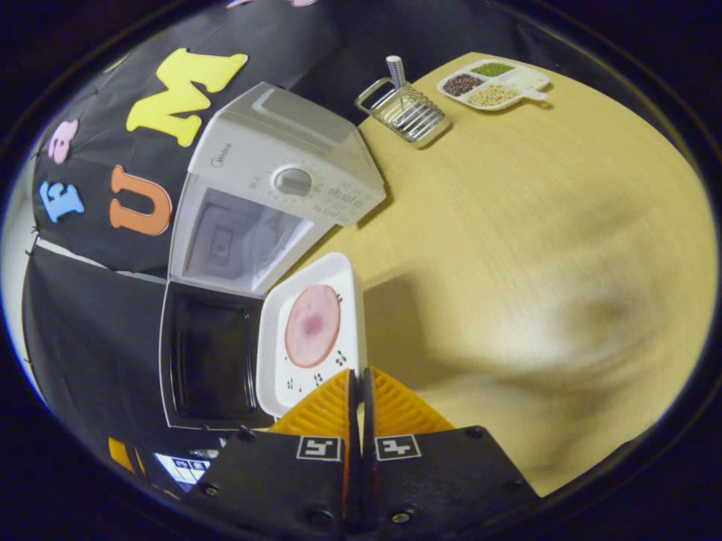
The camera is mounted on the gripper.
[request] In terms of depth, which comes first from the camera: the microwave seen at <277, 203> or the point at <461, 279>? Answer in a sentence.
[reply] It looks like the point at <461, 279> is nearer.
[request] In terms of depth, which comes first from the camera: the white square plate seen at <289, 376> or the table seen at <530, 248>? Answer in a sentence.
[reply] It looks like the table is nearer.
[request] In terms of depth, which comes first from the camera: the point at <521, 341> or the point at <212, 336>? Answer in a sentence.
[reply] It looks like the point at <521, 341> is nearer.
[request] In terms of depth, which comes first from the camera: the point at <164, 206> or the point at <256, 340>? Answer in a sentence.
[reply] It looks like the point at <256, 340> is nearer.
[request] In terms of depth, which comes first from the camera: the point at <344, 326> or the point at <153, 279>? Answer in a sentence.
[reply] It looks like the point at <344, 326> is nearer.
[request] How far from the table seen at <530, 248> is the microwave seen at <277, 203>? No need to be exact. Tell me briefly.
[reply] Looks like 28cm.
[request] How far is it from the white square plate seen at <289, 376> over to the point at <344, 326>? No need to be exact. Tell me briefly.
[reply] Just about 9cm.
